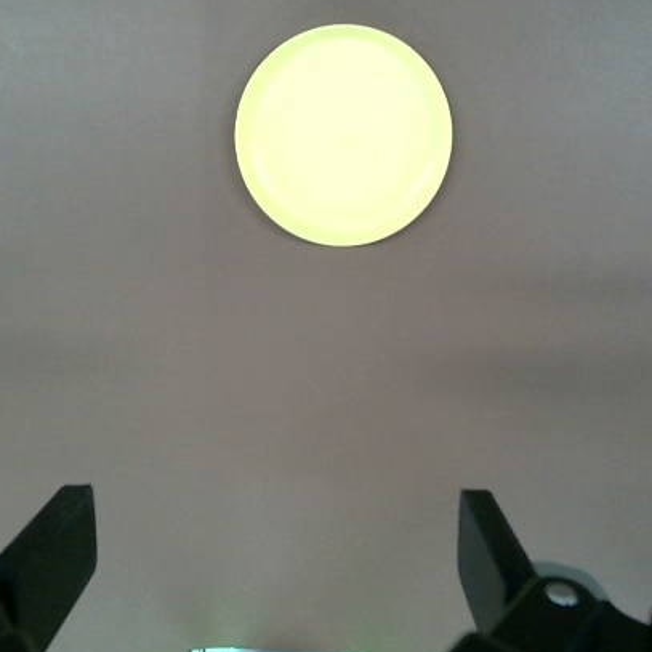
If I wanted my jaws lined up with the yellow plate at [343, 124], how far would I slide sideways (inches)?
1.2 inches right.
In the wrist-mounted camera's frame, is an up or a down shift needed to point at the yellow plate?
Up.
